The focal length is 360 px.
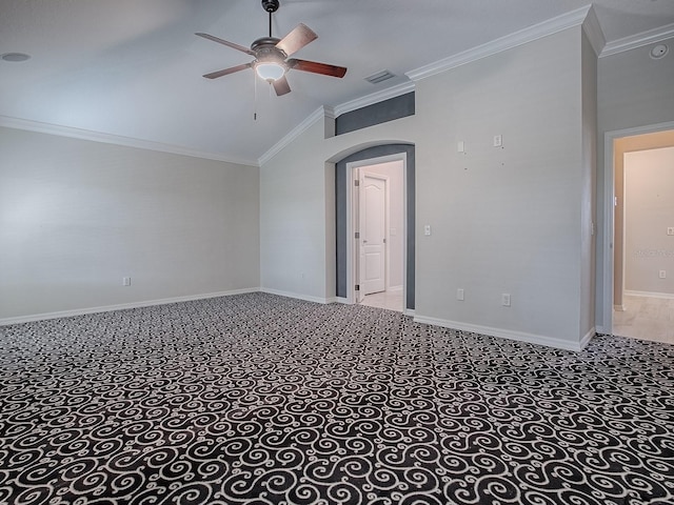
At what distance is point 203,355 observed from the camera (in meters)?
3.38

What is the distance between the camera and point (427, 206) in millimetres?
4516

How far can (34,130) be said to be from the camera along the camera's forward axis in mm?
4773

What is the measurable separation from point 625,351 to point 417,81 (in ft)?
12.3

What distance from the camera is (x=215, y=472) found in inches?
66.9

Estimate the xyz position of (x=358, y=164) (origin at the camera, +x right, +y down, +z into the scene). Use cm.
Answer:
(35, -143, 579)

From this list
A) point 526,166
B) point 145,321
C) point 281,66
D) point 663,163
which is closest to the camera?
point 281,66

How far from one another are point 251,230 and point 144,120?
108 inches

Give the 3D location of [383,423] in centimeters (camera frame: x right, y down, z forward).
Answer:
(28, 103, 213)

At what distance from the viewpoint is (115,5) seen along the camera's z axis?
303 cm

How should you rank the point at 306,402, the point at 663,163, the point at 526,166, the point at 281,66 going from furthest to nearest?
the point at 663,163, the point at 526,166, the point at 281,66, the point at 306,402

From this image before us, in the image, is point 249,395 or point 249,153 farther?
point 249,153

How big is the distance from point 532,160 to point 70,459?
14.2ft

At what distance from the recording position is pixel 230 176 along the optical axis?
22.5 ft

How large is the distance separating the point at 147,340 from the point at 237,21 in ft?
11.2

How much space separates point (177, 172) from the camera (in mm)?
6160

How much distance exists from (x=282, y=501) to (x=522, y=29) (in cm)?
444

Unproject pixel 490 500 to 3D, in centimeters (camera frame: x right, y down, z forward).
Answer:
(65, 106, 152)

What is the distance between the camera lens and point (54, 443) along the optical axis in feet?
6.37

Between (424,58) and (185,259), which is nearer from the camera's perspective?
(424,58)

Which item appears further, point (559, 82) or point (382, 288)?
point (382, 288)

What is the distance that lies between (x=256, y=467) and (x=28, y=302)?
4.82 m

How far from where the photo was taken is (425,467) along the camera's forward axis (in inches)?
68.0
